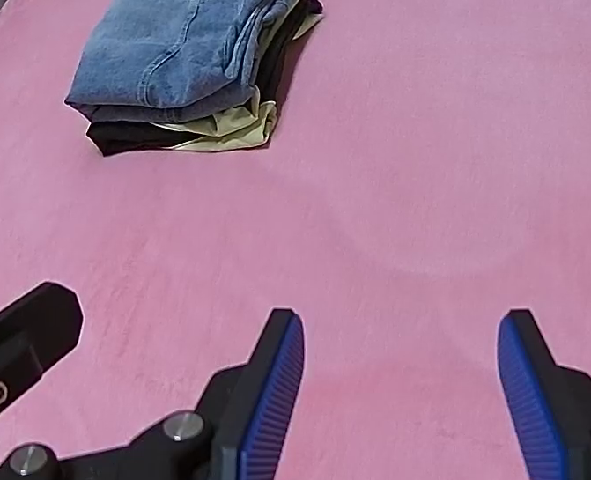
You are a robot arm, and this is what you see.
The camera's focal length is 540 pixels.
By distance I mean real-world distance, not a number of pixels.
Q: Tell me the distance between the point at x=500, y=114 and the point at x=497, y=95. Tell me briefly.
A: Close to 29 mm.
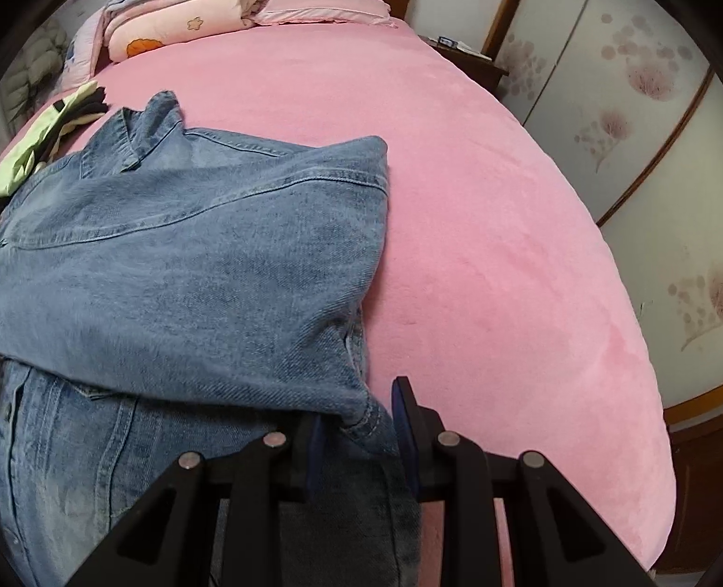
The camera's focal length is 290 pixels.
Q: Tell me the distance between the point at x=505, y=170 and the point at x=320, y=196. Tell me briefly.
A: Close to 240 mm.
